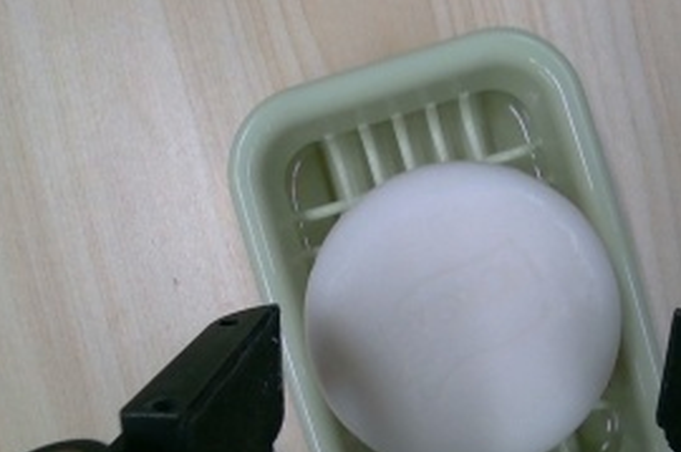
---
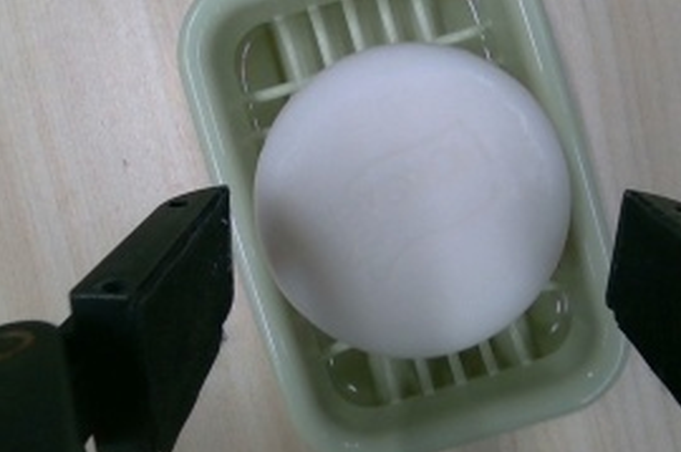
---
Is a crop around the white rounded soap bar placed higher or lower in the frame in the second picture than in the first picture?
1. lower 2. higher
2
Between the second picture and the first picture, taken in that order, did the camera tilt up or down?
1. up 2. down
1
